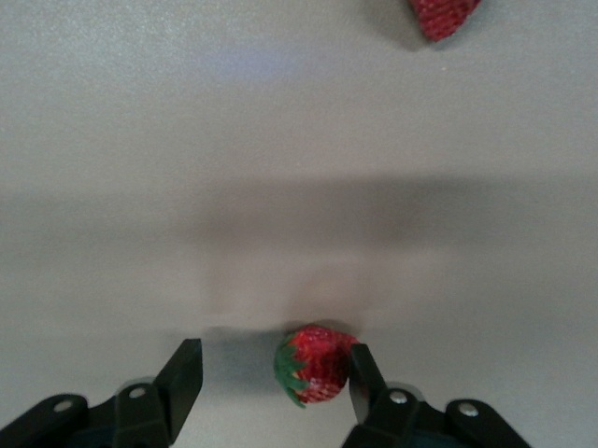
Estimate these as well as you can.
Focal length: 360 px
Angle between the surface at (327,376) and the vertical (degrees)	66 deg
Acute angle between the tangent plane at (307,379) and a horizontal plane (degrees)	17 deg
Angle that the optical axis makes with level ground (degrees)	74 deg
